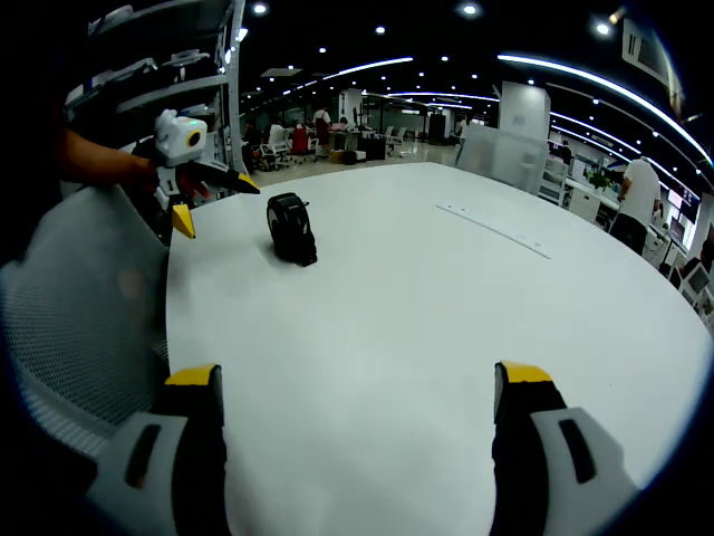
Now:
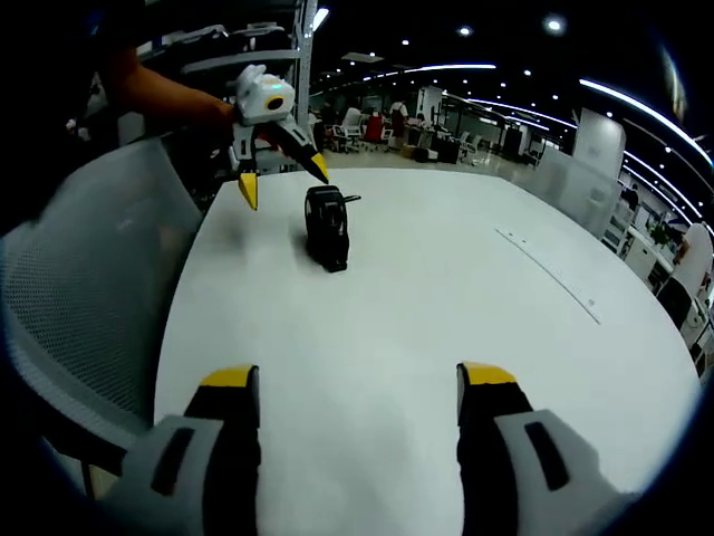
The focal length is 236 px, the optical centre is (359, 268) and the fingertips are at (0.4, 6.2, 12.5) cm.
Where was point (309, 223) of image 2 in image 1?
[273, 230]
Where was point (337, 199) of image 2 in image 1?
[297, 202]
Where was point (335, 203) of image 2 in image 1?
[297, 206]
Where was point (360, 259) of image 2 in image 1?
[326, 252]
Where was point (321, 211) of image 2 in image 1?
[286, 214]
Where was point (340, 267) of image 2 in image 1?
[312, 260]
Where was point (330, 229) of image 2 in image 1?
[297, 228]
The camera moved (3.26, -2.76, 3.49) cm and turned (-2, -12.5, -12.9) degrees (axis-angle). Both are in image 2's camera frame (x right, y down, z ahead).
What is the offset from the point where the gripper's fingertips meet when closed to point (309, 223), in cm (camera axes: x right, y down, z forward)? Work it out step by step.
Match in image 1: (273, 230)
Lens distortion: too large to triangulate
Depth ≈ 30.8 cm
Right of the camera ≈ -6.8 cm
Down from the camera ≈ -6.0 cm
From the fingertips = (right, down, depth) - fingertips = (-6.8, -6.0, 30.8) - (0.4, 6.2, 12.5) = (-7.2, -12.2, 18.3) cm
Between the fingers? no
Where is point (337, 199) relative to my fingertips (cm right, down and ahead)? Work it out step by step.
Match in image 1: (297, 202)
Lens distortion: too large to triangulate
Depth ≈ 28.4 cm
Right of the camera ≈ -2.8 cm
Down from the camera ≈ -8.6 cm
From the fingertips = (right, down, depth) - fingertips = (-2.8, -8.6, 28.4) - (0.4, 6.2, 12.5) = (-3.2, -14.8, 15.9) cm
Between the fingers? no
